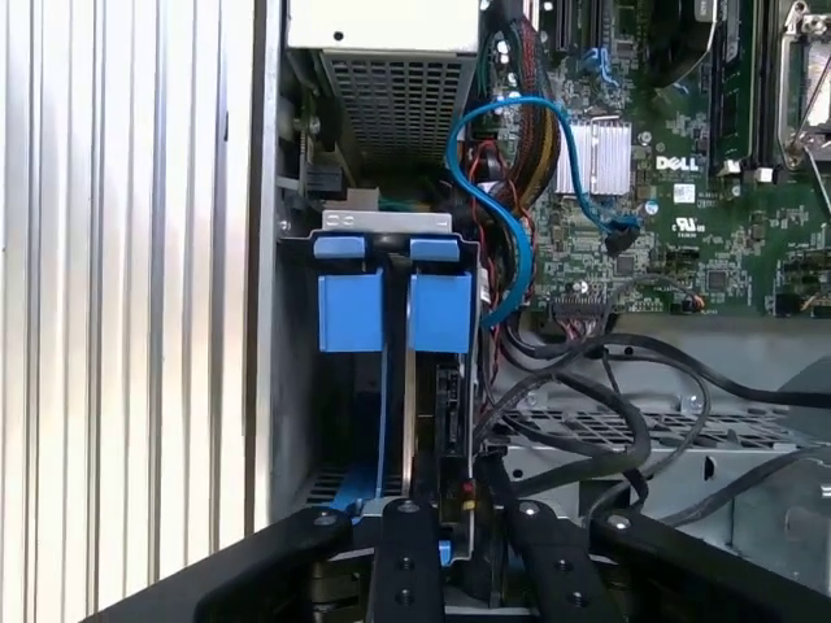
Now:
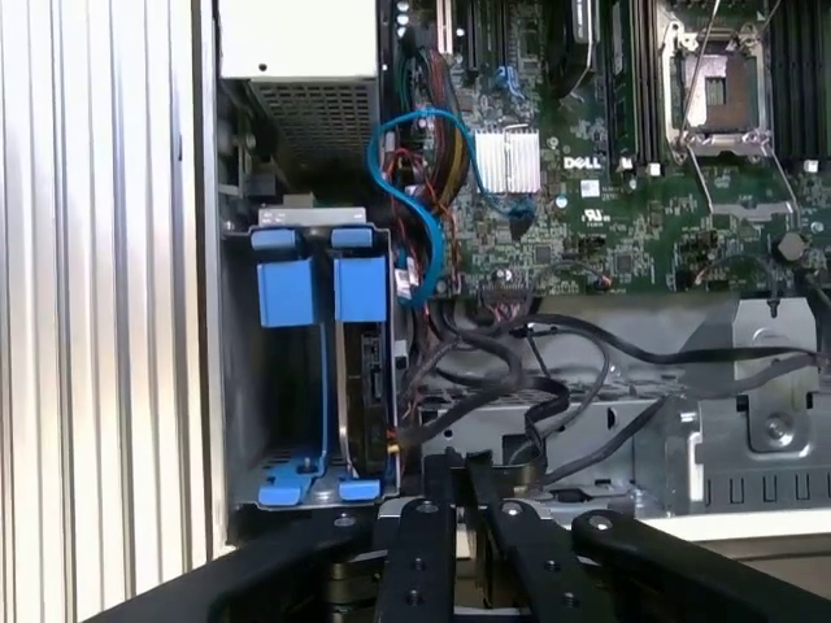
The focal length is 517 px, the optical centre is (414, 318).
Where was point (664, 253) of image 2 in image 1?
[764, 272]
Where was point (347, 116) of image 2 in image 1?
[428, 99]
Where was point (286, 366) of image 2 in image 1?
[331, 376]
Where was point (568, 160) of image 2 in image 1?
[661, 159]
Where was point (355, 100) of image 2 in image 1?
[443, 81]
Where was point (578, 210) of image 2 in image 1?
[669, 218]
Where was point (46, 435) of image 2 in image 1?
[71, 431]
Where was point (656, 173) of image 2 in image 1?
[767, 179]
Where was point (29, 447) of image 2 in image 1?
[54, 442]
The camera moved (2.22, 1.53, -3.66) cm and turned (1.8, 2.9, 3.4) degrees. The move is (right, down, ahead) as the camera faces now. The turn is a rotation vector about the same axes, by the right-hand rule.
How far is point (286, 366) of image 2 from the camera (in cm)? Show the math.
Match in image 1: (331, 376)
Lens distortion: small
Without the rotation = (331, 376) rotated by (-1.8, -2.9, -3.4) degrees = (308, 399)
Disparity in y = 399 - 366 = 33 px
Pixels from centre = 399 - 318 = 81 px
Depth = (focal length × move down - pixels from centre × move ahead) / disparity = (517 × 1.53 - 81 × (-3.66)) / 33 = (791.01 - (-296.46)) / 33 = 1087.47 / 33 = 33.0 cm
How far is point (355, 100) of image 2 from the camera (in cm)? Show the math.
Match in image 1: (443, 81)
Lens distortion: small
Without the rotation = (443, 81) rotated by (-1.8, -2.9, -3.4) degrees = (403, 100)
Disparity in x = 403 - 355 = 48 px
Pixels from centre = 403 - 414 = -11 px
Depth = (focal length × move right - pixels from centre × move ahead) / disparity = (517 × 2.22 - (-11) × (-3.66)) / 48 = (1147.74 - 40.26) / 48 = 1107.48 / 48 = 23.1 cm
